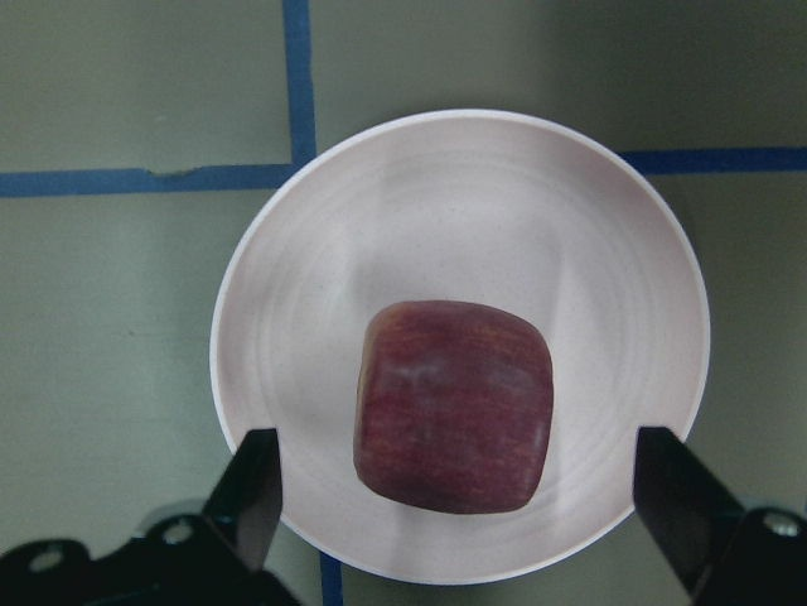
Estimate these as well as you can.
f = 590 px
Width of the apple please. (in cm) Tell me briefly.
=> The width of the apple is 6.1 cm.
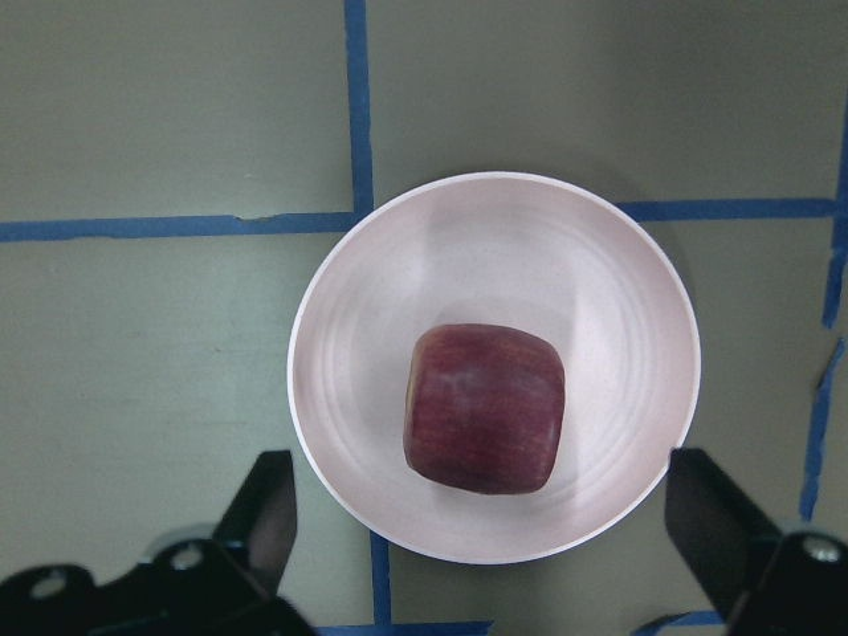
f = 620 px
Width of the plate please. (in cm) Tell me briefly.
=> The width of the plate is 19.3 cm.
